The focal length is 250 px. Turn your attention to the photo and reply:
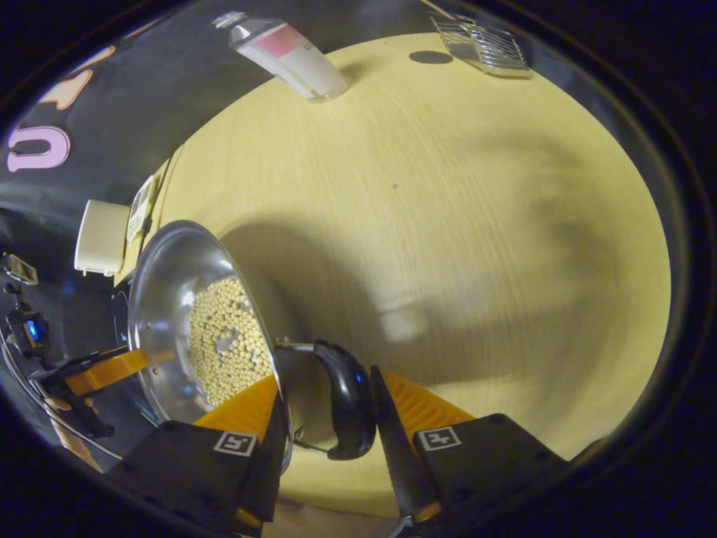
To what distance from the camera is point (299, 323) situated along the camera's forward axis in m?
0.19

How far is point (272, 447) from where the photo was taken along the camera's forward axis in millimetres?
63

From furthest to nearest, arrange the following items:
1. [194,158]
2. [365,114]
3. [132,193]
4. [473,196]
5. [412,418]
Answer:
[132,193] → [194,158] → [365,114] → [473,196] → [412,418]

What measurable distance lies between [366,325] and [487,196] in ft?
0.45

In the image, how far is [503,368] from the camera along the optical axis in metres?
0.13

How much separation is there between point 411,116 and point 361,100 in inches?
2.70

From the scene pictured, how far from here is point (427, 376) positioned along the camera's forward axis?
0.15m

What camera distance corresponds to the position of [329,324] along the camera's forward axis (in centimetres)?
18.1

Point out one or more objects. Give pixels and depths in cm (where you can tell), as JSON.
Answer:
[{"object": "wire basket", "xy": [479, 45]}, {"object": "bottle", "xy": [289, 56]}, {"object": "pot", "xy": [177, 269], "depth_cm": 21.3}]

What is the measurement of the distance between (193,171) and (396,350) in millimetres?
429

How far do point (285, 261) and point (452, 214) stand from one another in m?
0.14

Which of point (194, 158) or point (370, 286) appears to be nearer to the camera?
point (370, 286)

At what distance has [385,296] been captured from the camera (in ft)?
0.55

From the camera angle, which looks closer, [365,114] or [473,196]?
[473,196]

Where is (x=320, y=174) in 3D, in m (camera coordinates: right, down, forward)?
(-0.032, -0.099, 0.204)

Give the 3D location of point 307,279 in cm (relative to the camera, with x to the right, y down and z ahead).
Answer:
(-4.2, 0.9, 19.4)

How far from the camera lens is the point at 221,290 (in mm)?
219

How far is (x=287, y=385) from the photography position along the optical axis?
0.355 ft
